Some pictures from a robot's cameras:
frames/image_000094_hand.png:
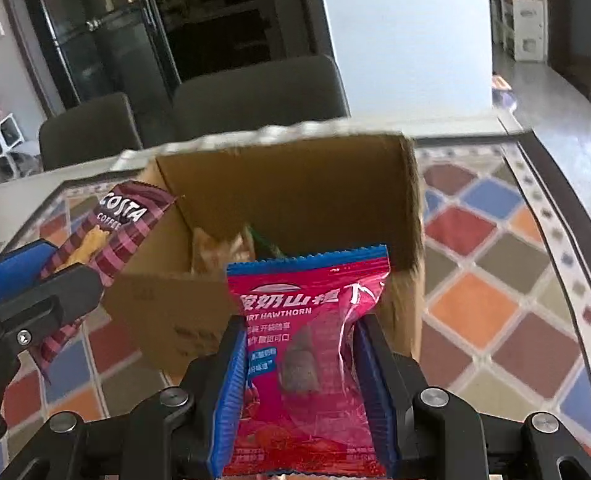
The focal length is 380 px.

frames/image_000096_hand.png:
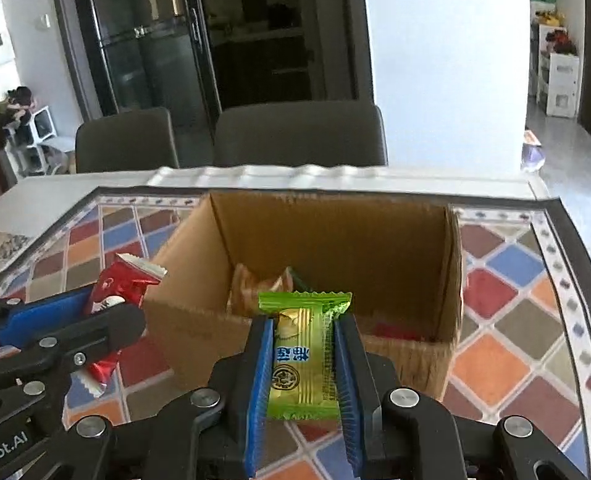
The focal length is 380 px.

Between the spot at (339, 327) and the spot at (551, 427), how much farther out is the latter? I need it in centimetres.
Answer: 14.5 centimetres
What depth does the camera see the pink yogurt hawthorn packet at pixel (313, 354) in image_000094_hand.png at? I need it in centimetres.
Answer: 10.6 centimetres
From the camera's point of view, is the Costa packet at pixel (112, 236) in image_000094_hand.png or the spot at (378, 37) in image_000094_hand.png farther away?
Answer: the spot at (378, 37) in image_000094_hand.png
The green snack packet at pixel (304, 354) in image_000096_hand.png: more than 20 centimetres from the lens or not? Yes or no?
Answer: no
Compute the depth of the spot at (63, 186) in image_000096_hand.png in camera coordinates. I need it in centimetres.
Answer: 89.0 centimetres
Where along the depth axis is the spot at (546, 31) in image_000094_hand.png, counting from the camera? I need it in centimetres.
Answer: 241.2 centimetres
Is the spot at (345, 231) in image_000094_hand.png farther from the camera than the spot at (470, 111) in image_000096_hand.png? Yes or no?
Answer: no
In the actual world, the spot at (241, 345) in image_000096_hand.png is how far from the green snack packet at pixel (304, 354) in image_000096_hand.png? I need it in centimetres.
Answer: 14.1 centimetres
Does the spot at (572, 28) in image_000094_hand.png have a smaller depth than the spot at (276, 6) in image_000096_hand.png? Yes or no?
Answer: yes
